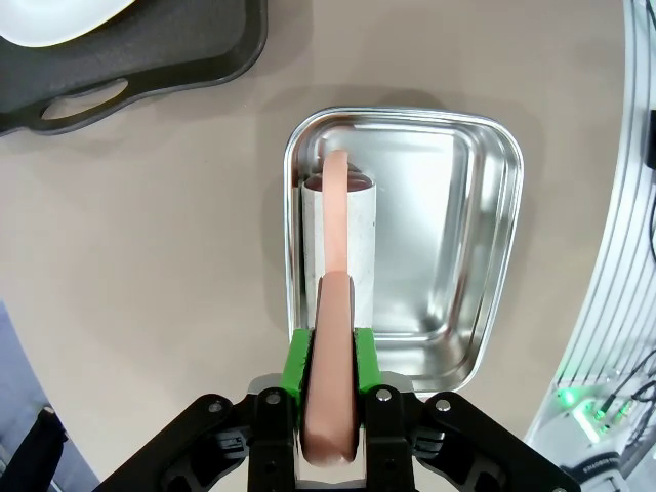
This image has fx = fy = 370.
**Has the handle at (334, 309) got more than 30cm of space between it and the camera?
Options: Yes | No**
No

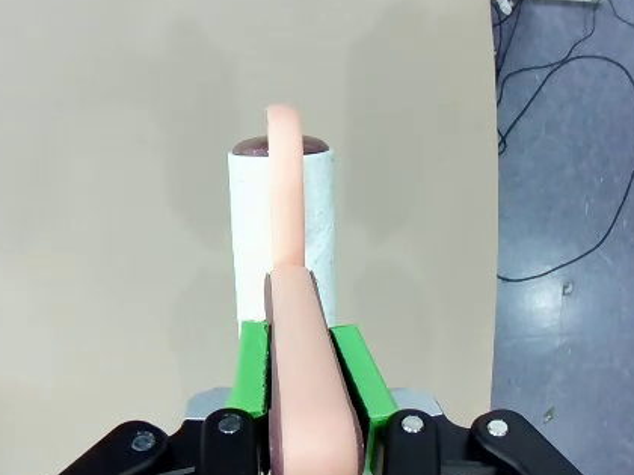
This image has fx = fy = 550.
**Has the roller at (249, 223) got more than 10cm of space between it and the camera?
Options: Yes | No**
Yes

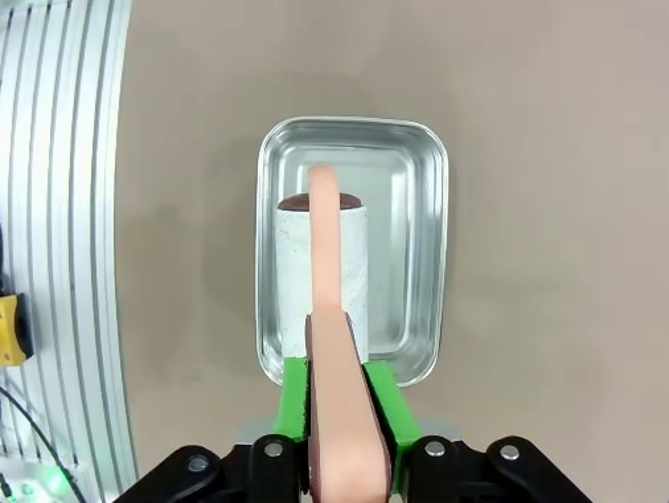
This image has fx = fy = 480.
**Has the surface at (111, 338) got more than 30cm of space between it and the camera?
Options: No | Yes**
Yes

